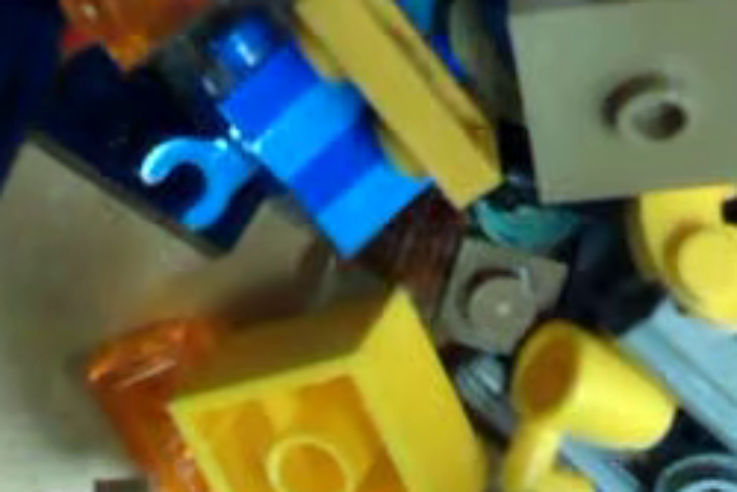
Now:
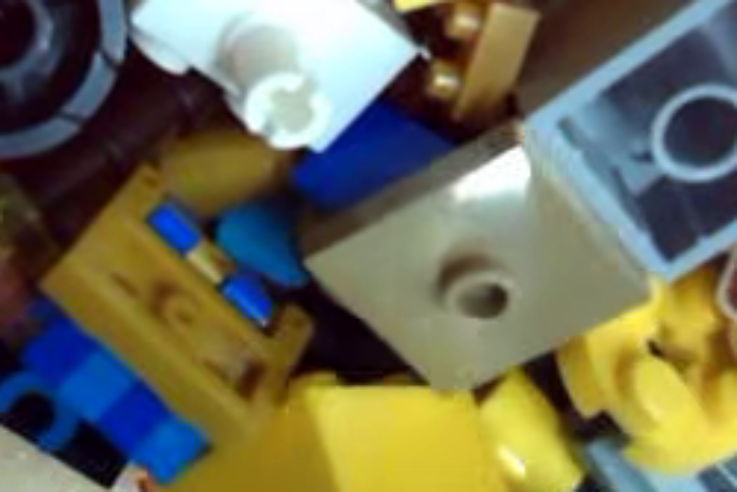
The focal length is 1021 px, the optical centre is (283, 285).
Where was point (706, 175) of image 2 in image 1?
out of view
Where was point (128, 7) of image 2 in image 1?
out of view
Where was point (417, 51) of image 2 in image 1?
out of view
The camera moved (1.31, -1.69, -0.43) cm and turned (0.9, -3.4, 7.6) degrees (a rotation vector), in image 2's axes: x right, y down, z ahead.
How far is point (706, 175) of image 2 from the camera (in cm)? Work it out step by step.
In image 1: out of view, so can't triangulate
Depth ≈ 7.3 cm
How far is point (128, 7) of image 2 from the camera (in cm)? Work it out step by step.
In image 1: out of view, so can't triangulate
Depth ≈ 7.4 cm
